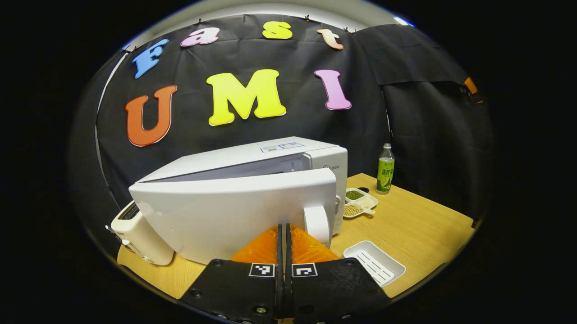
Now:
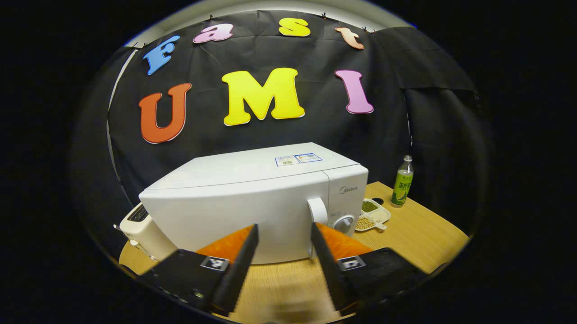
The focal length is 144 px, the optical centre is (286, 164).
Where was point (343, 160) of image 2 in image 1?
[323, 144]
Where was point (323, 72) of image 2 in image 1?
[303, 72]
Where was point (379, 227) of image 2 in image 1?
[368, 212]
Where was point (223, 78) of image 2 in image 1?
[208, 80]
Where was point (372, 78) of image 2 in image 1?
[350, 76]
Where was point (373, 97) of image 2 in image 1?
[351, 94]
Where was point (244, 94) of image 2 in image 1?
[228, 95]
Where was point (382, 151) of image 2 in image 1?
[363, 145]
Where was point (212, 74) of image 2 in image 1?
[197, 76]
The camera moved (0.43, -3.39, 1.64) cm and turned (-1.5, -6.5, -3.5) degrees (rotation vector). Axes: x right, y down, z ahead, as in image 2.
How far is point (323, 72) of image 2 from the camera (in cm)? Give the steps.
Match in image 1: (303, 72)
Lens distortion: too large to triangulate
Depth by eye ≈ 55.3 cm
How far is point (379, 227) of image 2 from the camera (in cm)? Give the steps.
Match in image 1: (368, 212)
Lens distortion: too large to triangulate
Depth by eye ≈ 30.0 cm
